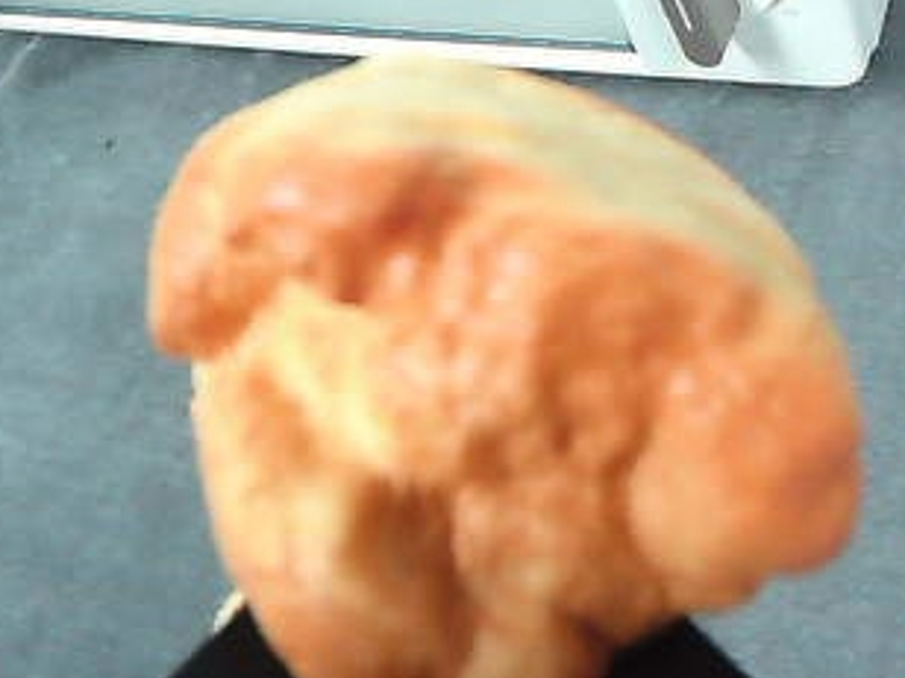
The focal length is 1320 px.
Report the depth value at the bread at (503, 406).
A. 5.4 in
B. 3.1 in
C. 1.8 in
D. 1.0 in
B.
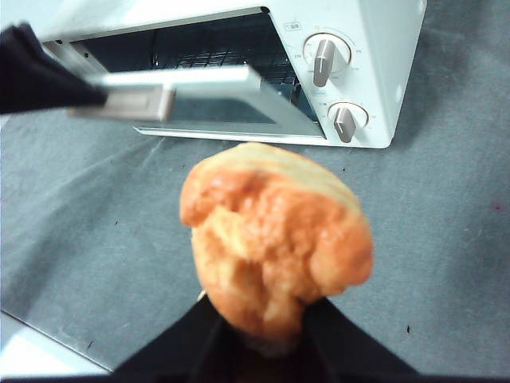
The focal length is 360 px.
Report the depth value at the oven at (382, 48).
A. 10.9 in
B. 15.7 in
A.
